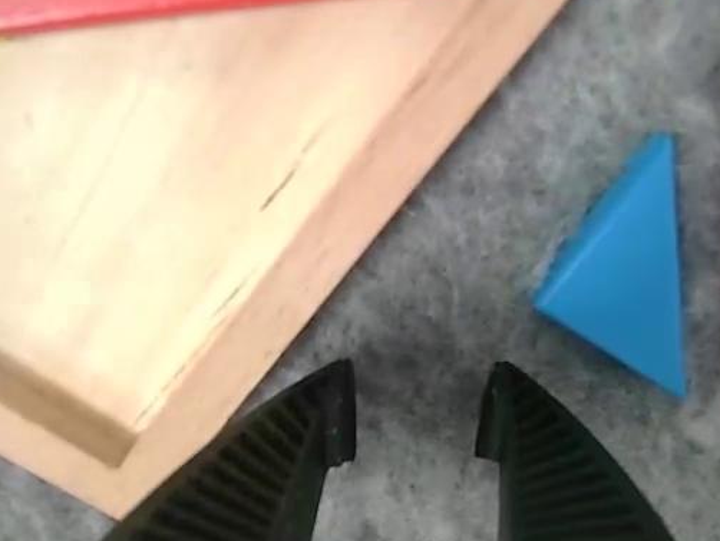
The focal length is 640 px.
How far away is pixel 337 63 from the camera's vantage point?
0.102 metres

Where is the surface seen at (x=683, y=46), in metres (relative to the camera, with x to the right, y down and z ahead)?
(0.052, -0.036, 0.101)

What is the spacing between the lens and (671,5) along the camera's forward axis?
99 mm

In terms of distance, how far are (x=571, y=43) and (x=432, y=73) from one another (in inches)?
0.99

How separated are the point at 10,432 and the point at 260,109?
2.75 inches

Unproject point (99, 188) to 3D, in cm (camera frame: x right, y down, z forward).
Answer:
(-4.2, -1.3, 10.9)

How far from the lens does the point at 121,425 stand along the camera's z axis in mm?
122

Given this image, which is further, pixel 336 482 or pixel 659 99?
pixel 336 482

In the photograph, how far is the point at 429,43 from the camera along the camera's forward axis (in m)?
0.100

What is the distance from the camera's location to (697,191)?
0.105 m

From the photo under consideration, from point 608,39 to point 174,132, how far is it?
0.231 ft

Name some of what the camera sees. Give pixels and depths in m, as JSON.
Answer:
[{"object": "light blue triangle", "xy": [624, 273], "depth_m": 0.104}]

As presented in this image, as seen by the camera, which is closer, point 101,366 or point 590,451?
point 590,451

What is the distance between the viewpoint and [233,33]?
0.101 meters

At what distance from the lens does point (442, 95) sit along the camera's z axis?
0.095 metres

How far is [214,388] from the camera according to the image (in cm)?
11.2

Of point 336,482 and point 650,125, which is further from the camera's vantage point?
point 336,482
